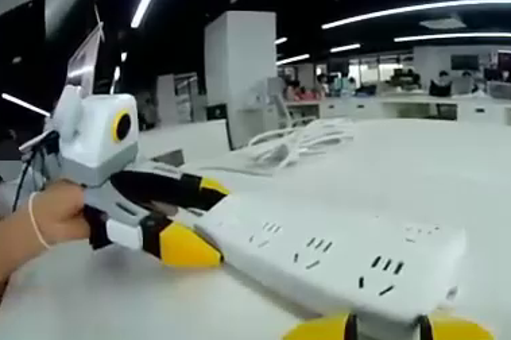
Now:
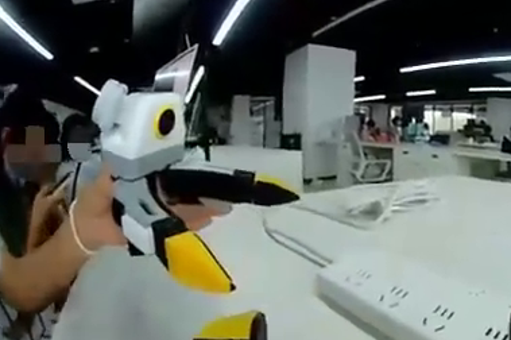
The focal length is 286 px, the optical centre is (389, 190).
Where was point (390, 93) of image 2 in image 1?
[314, 52]
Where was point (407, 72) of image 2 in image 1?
[330, 27]
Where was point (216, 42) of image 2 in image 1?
[134, 25]
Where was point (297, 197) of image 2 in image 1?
moved
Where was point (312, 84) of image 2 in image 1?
[232, 51]
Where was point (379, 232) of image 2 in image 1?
[283, 177]
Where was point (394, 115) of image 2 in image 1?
[319, 72]
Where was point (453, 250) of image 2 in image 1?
[363, 182]
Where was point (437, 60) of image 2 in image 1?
[359, 12]
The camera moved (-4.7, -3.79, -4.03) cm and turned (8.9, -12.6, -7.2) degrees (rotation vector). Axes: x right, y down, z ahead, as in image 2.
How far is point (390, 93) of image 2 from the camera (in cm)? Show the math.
Match in image 1: (314, 52)
Lens distortion: too large to triangulate
Depth ≈ 544.7 cm
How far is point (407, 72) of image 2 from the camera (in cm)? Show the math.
Match in image 1: (330, 27)
Lens distortion: too large to triangulate
Depth ≈ 512.5 cm
